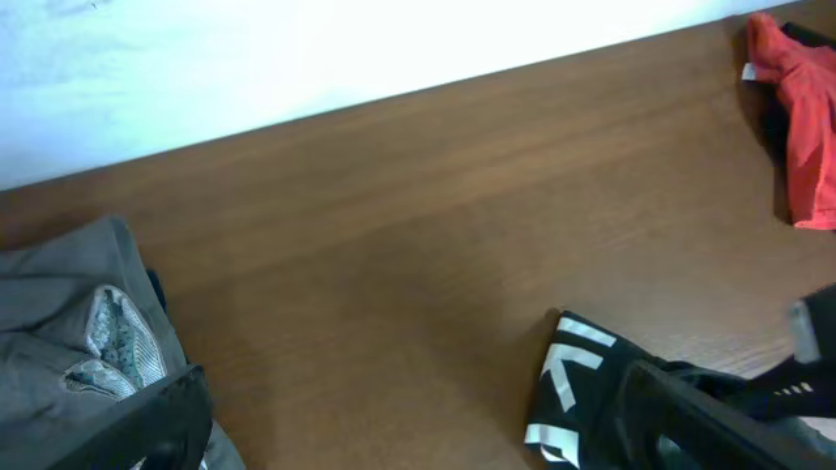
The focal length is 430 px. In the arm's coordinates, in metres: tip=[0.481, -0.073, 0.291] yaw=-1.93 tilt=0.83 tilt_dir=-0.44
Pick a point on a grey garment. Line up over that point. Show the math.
Grey garment: at (56, 273)
Spot straight below the gripper: (384, 397)
Error right in the picture ≈ -0.256 m
Error up in the picture ≈ 0.084 m
Picture right, in the arm's axes = (cos(yaw), sin(yaw)) = (cos(-1.93), sin(-1.93)) = (-0.352, -0.936)
Picture up, in the arm's axes = (-sin(yaw), cos(yaw)) = (0.936, -0.352)
Move = error right × picture right + error up × picture up = -0.256 × (-0.352, -0.936) + 0.084 × (0.936, -0.352) = (0.169, 0.210) m
Goal = tip + move = (0.481, -0.073) + (0.169, 0.210) = (0.650, 0.137) m
Distance to move = √(0.169² + 0.210²) = 0.270 m
Lined up before the move (within 0.02 m)? 0.270 ≥ 0.02, so no
